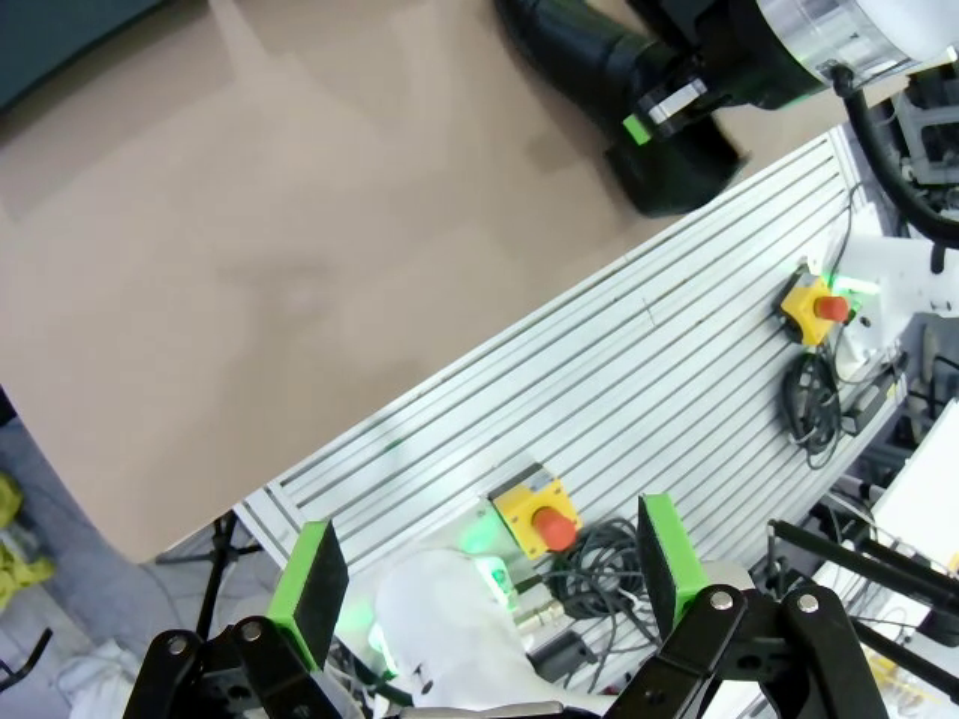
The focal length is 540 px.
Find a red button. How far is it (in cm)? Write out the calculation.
Position in the image: (558, 531)
Opposite edges: (541, 507), (569, 547)
Span in the image = sqrt((569 - 541)^2 + (547 - 507)^2) = 49 px
Actual span: about 5.2 cm
Distance from the camera = focal length * actual span / span in the image = 540 * 5.2 / 49 = 57.3 cm
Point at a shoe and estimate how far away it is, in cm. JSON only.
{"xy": [601, 63], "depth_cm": 35.4}
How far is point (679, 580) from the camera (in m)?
0.100
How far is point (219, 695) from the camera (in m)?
0.092
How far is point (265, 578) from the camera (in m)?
1.323
